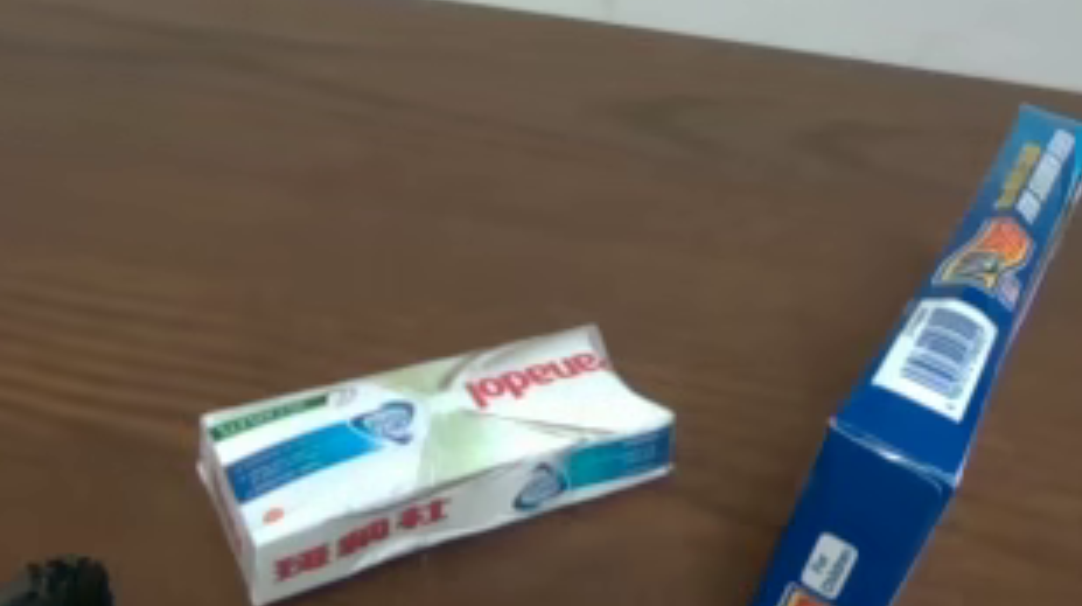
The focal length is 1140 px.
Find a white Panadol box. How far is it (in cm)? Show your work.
Location: (365, 467)
Edge pixels: (220, 515), (620, 385)
Size in pixels = sqrt((620 - 220)**2 + (515 - 385)**2) = 421 px
Real size ~ 11.0 cm
Distance from the camera = focal length * real size / size in pixels = 1140 * 11.0 / 421 = 29.8 cm
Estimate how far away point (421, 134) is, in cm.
49.1
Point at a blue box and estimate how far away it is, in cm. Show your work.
Location: (901, 429)
Edge pixels: (852, 400), (967, 451)
Size in pixels = sqrt((967 - 852)**2 + (451 - 400)**2) = 126 px
Real size ~ 2.3 cm
Distance from the camera = focal length * real size / size in pixels = 1140 * 2.3 / 126 = 20.8 cm
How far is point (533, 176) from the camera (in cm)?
47.0
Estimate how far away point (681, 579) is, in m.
0.305
